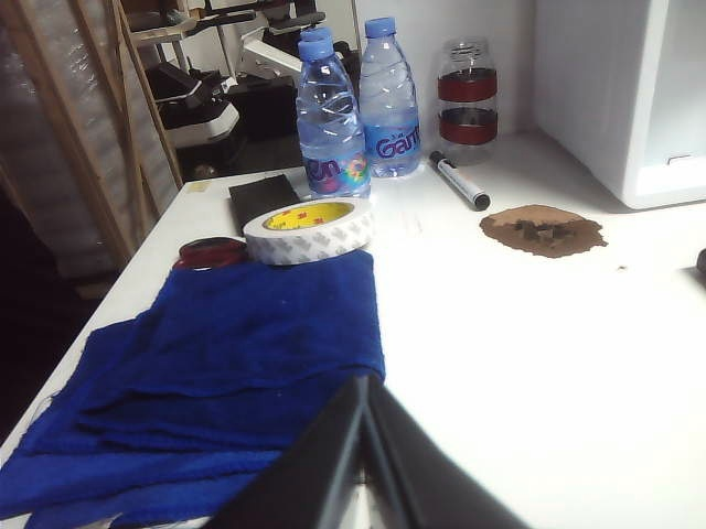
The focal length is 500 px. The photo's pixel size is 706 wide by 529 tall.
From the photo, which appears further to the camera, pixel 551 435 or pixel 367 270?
pixel 367 270

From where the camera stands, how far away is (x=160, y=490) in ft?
0.91

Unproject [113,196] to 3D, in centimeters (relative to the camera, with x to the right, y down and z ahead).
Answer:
(-92.9, -25.9, 187.4)

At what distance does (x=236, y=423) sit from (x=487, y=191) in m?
0.34

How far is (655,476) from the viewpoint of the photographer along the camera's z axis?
0.24 metres

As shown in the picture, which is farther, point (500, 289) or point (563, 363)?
point (500, 289)

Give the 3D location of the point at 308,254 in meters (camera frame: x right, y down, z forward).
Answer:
(-0.044, -0.010, 0.400)

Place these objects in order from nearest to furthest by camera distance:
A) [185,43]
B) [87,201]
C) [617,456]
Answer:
[617,456], [87,201], [185,43]

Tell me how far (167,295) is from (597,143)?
41.2 centimetres

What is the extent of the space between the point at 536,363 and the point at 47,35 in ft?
5.94

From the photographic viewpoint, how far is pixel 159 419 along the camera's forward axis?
307mm

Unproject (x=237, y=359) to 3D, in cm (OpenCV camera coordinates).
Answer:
(-8.3, 6.2, 33.2)

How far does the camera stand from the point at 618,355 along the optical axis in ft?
0.99

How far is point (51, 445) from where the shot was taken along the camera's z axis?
29.4cm

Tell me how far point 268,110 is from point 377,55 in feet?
9.87

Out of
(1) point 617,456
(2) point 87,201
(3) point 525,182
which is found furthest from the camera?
(2) point 87,201

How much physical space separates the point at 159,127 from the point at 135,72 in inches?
10.19

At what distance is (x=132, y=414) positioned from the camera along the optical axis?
310 mm

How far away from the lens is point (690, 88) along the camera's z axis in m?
0.41

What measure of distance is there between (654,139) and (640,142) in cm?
4.3

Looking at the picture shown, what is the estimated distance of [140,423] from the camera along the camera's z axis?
1.003 feet

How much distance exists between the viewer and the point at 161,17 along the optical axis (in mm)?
3090

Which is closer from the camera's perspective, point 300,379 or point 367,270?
point 300,379
